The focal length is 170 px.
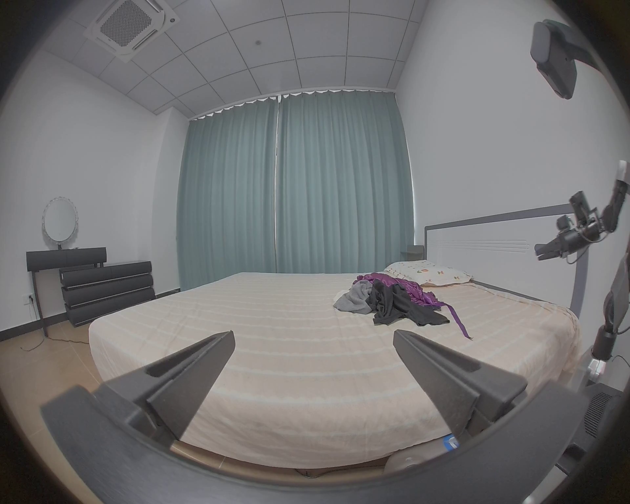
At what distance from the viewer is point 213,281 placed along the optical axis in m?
2.127

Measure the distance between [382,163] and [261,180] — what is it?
152.1 cm

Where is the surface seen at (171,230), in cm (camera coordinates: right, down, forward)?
(-212.3, -32.2, 206.5)

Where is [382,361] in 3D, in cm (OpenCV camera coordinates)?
(17.1, 27.7, 36.9)

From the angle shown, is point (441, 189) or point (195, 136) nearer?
point (441, 189)

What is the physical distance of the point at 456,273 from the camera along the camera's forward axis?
970 millimetres

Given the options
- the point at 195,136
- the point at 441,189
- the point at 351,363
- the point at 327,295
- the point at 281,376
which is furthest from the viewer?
the point at 195,136

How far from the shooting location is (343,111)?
186.5 centimetres

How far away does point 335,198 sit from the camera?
194.2cm

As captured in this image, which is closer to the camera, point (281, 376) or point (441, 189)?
point (281, 376)

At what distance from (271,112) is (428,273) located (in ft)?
8.846

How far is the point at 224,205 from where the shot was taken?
81.14 inches

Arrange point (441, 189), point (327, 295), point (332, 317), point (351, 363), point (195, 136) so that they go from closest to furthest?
point (351, 363)
point (332, 317)
point (327, 295)
point (441, 189)
point (195, 136)

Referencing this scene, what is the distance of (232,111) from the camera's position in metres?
2.001

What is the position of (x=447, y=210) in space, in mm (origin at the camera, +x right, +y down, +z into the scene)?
(1147, -363, 1217)

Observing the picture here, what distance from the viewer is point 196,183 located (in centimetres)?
209.4

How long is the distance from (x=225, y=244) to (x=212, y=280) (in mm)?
544

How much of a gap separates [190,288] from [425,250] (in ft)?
10.173

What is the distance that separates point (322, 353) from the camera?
42.5cm

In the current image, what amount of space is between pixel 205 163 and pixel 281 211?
1.469 metres

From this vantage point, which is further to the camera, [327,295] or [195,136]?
[195,136]

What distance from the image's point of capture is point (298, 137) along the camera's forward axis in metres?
1.935

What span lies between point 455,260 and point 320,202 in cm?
149.5
